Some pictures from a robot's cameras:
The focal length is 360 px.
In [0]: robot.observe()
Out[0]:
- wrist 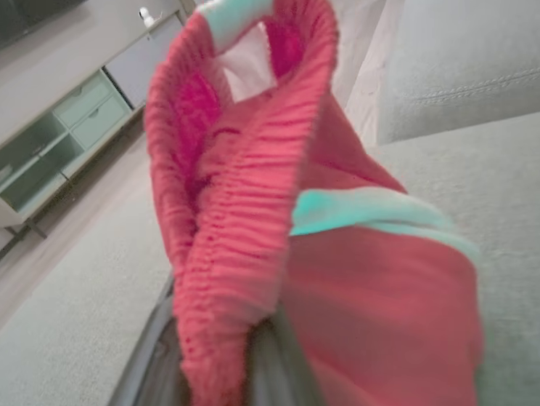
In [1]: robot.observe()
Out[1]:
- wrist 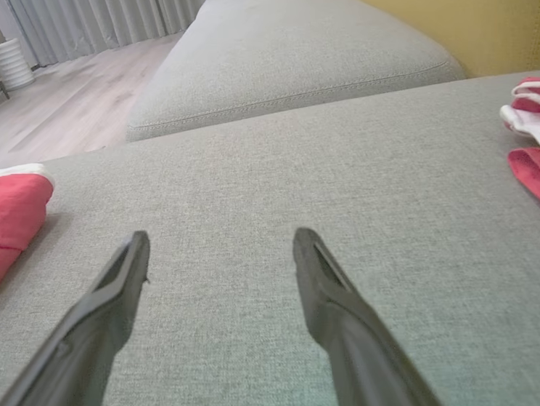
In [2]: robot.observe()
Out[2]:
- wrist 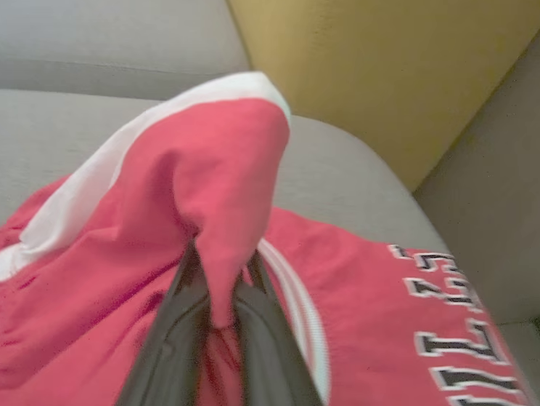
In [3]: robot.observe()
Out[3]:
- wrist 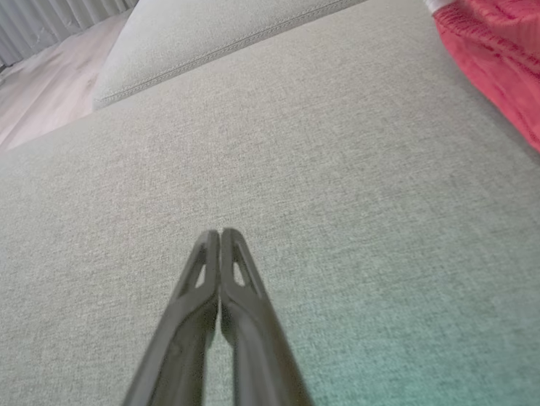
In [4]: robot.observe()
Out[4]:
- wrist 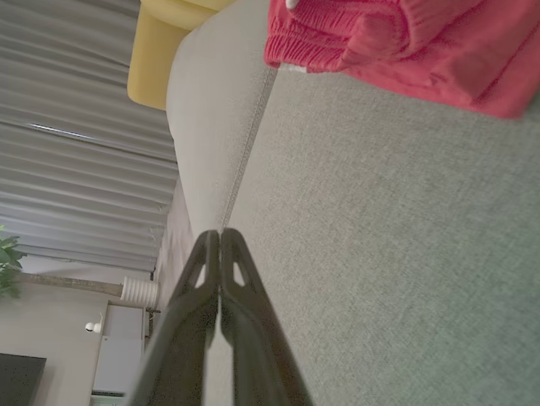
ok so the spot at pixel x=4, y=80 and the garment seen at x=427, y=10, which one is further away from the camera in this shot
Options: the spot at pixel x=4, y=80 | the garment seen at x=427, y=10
the spot at pixel x=4, y=80

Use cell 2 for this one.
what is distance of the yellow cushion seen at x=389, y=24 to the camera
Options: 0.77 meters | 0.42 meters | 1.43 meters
0.42 meters

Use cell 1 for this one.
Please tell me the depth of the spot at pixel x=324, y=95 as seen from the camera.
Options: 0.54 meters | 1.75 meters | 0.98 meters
0.54 meters

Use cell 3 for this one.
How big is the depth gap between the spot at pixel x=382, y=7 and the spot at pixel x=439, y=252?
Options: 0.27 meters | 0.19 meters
0.19 meters

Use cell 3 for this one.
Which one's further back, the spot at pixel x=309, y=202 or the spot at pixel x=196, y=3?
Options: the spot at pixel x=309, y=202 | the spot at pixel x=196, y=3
the spot at pixel x=196, y=3

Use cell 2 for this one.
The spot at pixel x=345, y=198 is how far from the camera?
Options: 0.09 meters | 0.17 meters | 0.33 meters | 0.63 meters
0.33 meters

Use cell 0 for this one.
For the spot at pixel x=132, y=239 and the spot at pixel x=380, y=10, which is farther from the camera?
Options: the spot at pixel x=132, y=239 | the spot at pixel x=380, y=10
the spot at pixel x=380, y=10

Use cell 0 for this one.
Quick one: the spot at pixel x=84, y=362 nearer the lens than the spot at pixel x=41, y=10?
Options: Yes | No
Yes

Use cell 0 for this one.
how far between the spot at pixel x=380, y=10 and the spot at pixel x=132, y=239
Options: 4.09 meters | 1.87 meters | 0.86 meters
1.87 meters

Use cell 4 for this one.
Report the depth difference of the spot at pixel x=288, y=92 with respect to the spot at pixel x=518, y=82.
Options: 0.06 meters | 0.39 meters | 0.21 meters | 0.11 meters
0.21 meters

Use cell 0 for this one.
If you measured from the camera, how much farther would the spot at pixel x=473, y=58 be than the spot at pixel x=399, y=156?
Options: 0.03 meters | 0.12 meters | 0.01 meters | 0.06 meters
0.12 meters

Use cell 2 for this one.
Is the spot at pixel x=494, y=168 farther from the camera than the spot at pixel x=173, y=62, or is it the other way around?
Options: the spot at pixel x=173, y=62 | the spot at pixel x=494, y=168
the spot at pixel x=494, y=168

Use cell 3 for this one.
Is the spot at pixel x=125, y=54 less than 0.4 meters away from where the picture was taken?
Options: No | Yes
No

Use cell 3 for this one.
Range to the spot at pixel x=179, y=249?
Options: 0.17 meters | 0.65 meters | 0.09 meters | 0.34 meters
0.17 meters

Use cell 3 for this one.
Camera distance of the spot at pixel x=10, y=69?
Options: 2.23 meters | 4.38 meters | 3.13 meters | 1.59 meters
3.13 meters

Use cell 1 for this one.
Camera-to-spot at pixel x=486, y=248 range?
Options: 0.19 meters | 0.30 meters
0.19 meters

